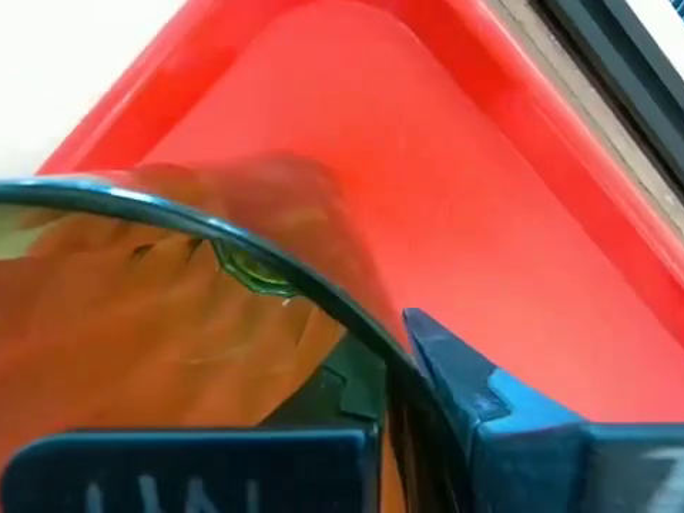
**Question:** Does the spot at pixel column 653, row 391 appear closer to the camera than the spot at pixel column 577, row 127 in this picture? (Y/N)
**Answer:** N

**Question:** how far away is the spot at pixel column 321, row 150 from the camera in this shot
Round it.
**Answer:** 21 cm

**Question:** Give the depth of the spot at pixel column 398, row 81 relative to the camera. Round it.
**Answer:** 20 cm

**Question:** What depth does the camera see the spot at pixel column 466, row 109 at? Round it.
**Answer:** 20 cm

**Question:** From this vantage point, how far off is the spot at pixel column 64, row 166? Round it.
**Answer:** 19 cm

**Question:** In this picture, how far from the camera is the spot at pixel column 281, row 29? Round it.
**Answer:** 19 cm

